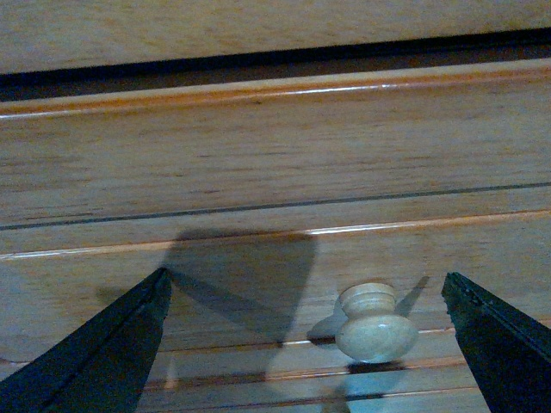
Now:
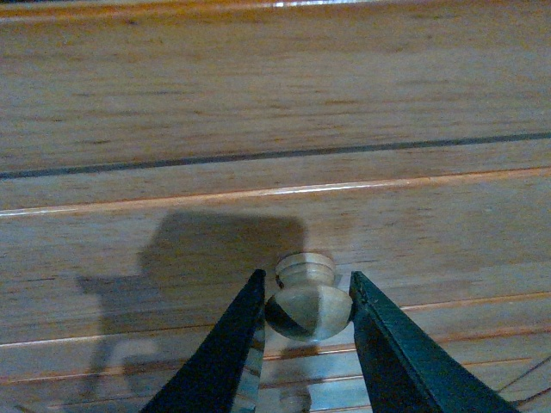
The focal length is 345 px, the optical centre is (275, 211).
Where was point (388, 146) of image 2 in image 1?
[453, 191]
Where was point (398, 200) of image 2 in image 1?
[456, 234]
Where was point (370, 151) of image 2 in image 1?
[437, 194]
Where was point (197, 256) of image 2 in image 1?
[270, 284]
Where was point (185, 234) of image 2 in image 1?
[263, 265]
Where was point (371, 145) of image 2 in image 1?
[438, 190]
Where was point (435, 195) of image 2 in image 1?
[490, 230]
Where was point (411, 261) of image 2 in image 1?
hidden
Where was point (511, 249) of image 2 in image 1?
out of view
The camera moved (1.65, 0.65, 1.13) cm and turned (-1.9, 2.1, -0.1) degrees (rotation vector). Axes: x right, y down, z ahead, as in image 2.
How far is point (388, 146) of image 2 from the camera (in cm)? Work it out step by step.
In image 1: (453, 191)
Lens distortion: small
Without the rotation = (453, 191) rotated by (1.9, -2.1, 0.1) degrees = (438, 180)
Shift in x = 438 − 388 = 50 px
Pixels from centre = 438 − 275 = 163 px
Depth = (focal length × move right − pixels from centre × move ahead) ÷ shift = (345 × 1.65 − 163 × 1.13) ÷ 50 = (569.25 − 184.19) ÷ 50 = 385.06 ÷ 50 = 7.7 cm
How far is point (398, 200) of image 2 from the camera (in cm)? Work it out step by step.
In image 1: (456, 234)
Lens distortion: small
Without the rotation = (456, 234) rotated by (1.9, -2.1, 0.1) degrees = (440, 223)
Shift in x = 440 − 398 = 42 px
Pixels from centre = 440 − 275 = 165 px
Depth = (focal length × move right − pixels from centre × move ahead) ÷ shift = (345 × 1.65 − 165 × 1.13) ÷ 42 = (569.25 − 186.45) ÷ 42 = 382.8 ÷ 42 = 9.1 cm
